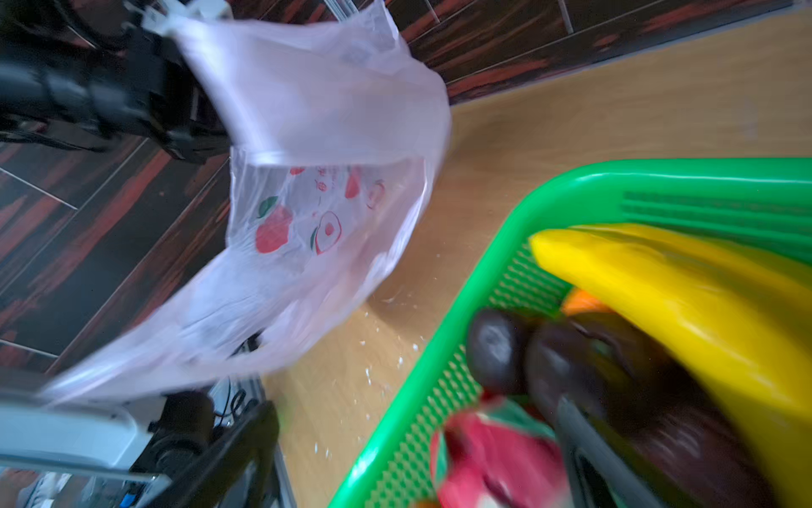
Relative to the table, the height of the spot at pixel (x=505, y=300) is 7.4 centimetres.
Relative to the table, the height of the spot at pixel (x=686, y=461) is 9.6 centimetres.
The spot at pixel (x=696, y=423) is 9.1 centimetres above the table.
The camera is 27.2 centimetres above the table.
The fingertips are 19.0 centimetres off the table.
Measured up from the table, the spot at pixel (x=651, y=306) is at 12.3 centimetres.
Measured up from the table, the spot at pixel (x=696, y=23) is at 0.0 centimetres.
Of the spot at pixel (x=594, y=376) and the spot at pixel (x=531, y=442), the spot at pixel (x=594, y=376) is higher.
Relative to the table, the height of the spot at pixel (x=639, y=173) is 9.4 centimetres.
